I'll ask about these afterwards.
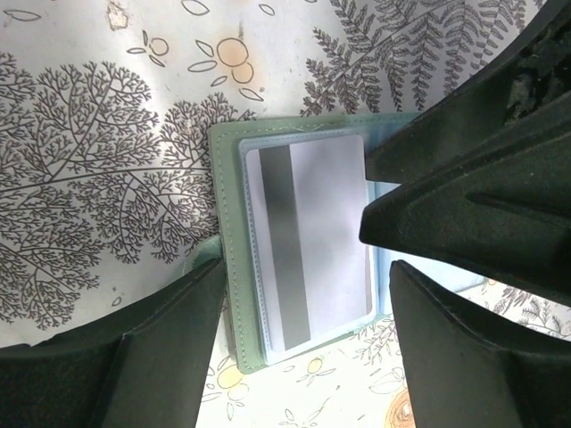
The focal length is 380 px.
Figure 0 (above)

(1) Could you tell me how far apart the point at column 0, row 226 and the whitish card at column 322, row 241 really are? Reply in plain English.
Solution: They're about 0.110 metres apart.
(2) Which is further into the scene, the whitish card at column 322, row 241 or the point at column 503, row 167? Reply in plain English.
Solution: The whitish card at column 322, row 241 is further.
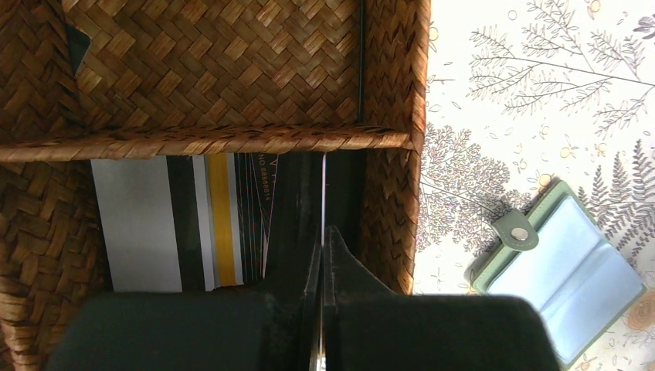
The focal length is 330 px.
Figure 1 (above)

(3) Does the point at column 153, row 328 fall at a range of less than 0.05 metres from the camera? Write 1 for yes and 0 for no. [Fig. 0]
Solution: 0
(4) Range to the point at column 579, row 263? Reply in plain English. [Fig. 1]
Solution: I'd estimate 0.262 metres.
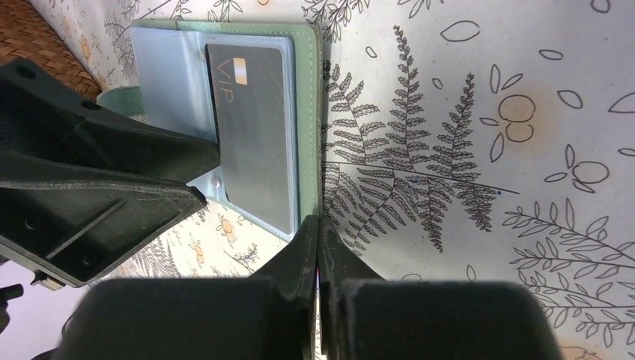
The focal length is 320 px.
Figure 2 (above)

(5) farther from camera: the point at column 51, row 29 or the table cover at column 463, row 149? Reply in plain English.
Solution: The more distant is the point at column 51, row 29.
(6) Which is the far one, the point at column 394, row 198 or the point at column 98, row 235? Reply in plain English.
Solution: The point at column 98, row 235 is further.
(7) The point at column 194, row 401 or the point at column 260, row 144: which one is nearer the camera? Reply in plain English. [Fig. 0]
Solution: It's the point at column 194, row 401.
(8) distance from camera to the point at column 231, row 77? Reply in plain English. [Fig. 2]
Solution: 0.149 metres, roughly.
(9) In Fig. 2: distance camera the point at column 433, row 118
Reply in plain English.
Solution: About 0.104 metres.
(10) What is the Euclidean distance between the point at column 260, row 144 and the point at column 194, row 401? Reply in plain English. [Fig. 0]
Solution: I get 0.088 metres.
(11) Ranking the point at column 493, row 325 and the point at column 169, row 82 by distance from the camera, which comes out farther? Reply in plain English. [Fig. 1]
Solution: The point at column 169, row 82 is farther.
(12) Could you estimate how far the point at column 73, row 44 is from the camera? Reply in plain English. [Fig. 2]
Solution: It's roughly 0.292 metres from the lens.
